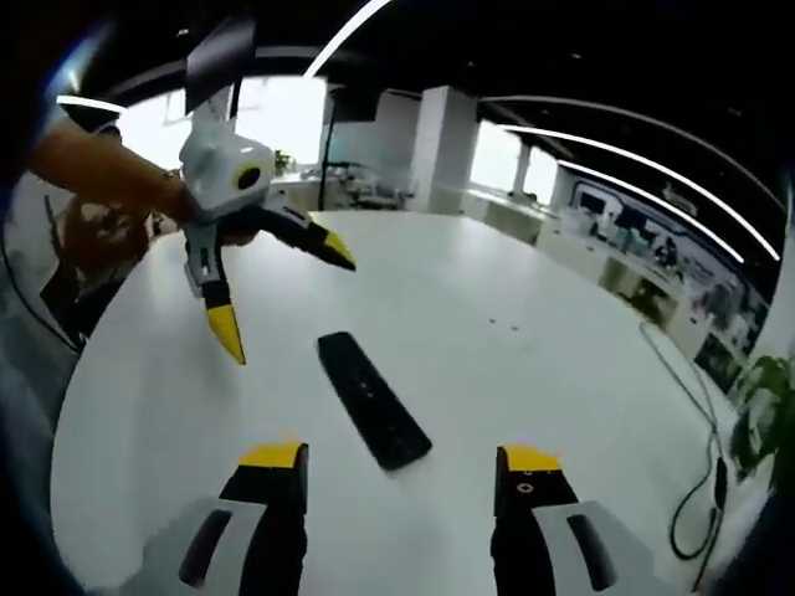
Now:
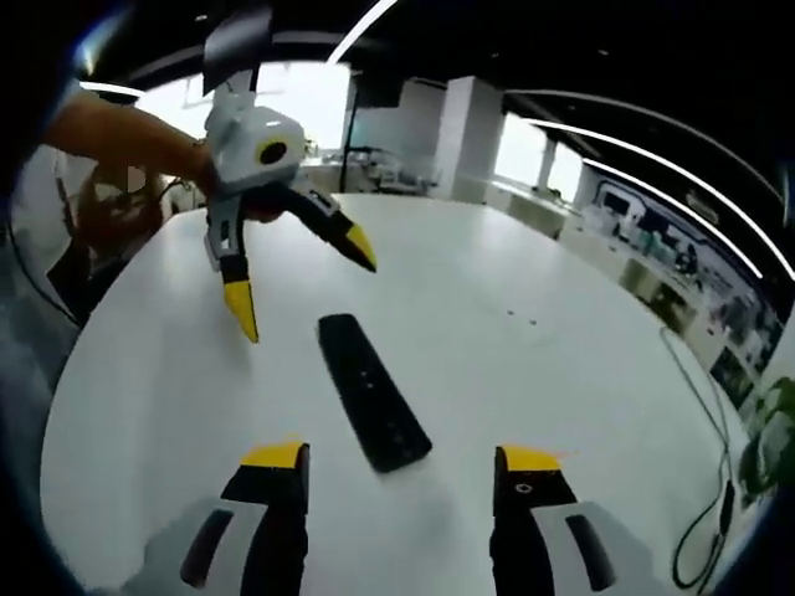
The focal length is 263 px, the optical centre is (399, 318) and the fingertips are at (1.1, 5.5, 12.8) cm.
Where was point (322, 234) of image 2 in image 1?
[300, 245]
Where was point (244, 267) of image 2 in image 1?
[225, 292]
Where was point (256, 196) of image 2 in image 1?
[231, 221]
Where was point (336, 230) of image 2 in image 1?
[313, 240]
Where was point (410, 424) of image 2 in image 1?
[410, 427]
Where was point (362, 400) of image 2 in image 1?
[363, 407]
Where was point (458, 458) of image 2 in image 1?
[457, 458]
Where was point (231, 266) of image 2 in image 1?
[213, 292]
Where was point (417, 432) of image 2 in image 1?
[417, 434]
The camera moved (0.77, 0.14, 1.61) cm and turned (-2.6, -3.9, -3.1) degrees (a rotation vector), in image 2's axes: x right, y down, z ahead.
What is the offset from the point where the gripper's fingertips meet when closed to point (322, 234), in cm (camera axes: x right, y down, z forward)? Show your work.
Same point in image 1: (300, 245)
Lens distortion: small
With the camera's turn undone = (300, 245) rotated by (2.6, 3.9, 3.1) degrees = (323, 229)
Shift in y = 229 - 234 = -5 px, too small to triangulate
Estimated depth ≈ 22.5 cm
Right of the camera ≈ -7.1 cm
Down from the camera ≈ -7.8 cm
From the fingertips = (right, down, depth) - fingertips = (-7.1, -7.8, 22.5) - (1.1, 5.5, 12.8) = (-8.2, -13.3, 9.7) cm
Between the fingers? no
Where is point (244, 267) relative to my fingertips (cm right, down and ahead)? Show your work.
Same point in image 1: (225, 292)
Lens distortion: too large to triangulate
Estimated depth ≈ 17.4 cm
Right of the camera ≈ -12.0 cm
Down from the camera ≈ -4.0 cm
From the fingertips = (right, down, depth) - fingertips = (-12.0, -4.0, 17.4) - (1.1, 5.5, 12.8) = (-13.1, -9.5, 4.6) cm
Between the fingers? no
